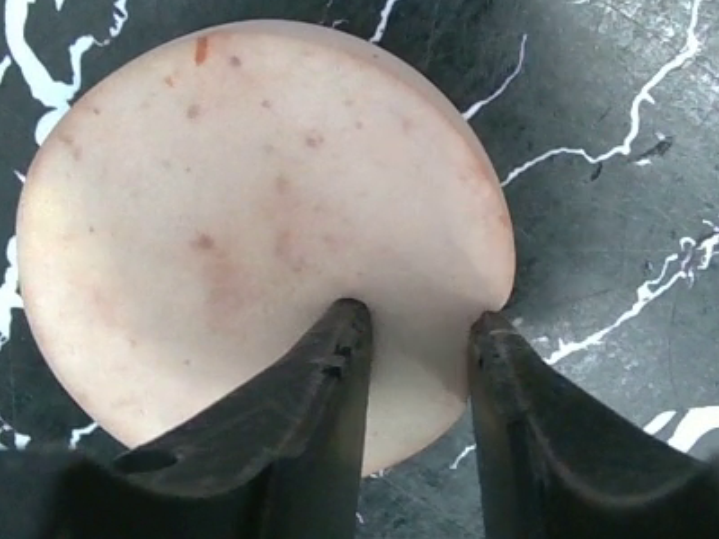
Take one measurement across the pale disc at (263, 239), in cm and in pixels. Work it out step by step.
Physical size ≈ 8.6 cm
Edges: (18, 212), (513, 267)
Apparent size = √((513 - 18)² + (267 - 212)²) = 498 px
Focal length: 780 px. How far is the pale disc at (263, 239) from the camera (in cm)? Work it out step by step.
Distance = focal length × physical size / apparent size = 780 × 8.6 / 498 = 13.5 cm
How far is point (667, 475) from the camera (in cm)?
6.8
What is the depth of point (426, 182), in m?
0.127
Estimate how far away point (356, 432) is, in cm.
11.5
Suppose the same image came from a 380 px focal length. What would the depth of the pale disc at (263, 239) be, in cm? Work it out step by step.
Distance = focal length × physical size / apparent size = 380 × 8.6 / 498 = 6.6 cm
